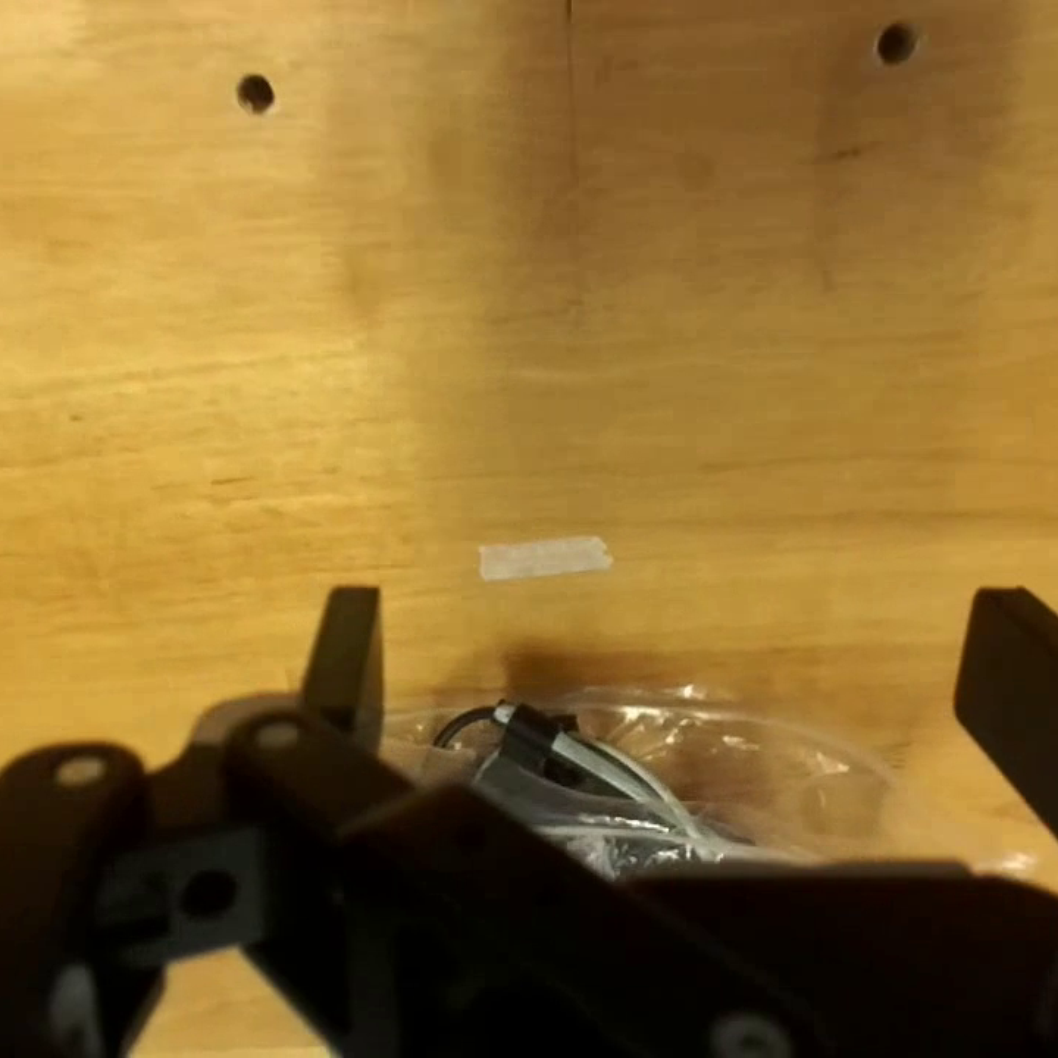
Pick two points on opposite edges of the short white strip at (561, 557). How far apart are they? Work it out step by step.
Actual size ≈ 4.1 cm
Edge pixels: (477, 565), (609, 553)
Size in the image = √((609 − 477)² + (565 − 553)²) = 133 px
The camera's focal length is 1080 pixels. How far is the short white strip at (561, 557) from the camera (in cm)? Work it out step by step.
Depth = focal length × actual size / size in the image = 1080 × 4.1 / 133 = 33.3 cm
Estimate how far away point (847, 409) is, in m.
0.304
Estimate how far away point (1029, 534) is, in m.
0.319
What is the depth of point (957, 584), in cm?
33.0
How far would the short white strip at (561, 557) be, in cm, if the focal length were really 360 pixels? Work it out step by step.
Depth = focal length × actual size / size in the image = 360 × 4.1 / 133 = 11.1 cm
